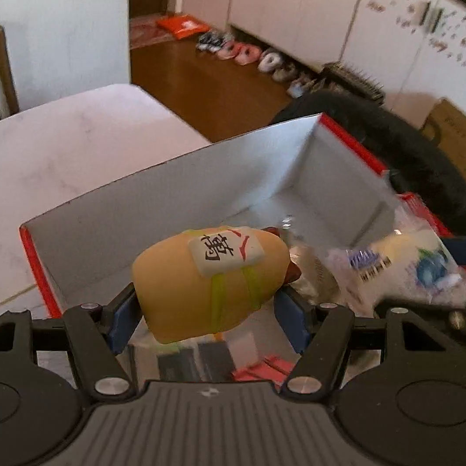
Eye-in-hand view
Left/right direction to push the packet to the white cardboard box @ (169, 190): left.
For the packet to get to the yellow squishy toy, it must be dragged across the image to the left.
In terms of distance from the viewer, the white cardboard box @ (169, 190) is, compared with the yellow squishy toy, farther.
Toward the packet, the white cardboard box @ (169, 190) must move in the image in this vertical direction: down.
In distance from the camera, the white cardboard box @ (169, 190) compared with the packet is farther.
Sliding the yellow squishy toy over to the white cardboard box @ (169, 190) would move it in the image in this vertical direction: up.
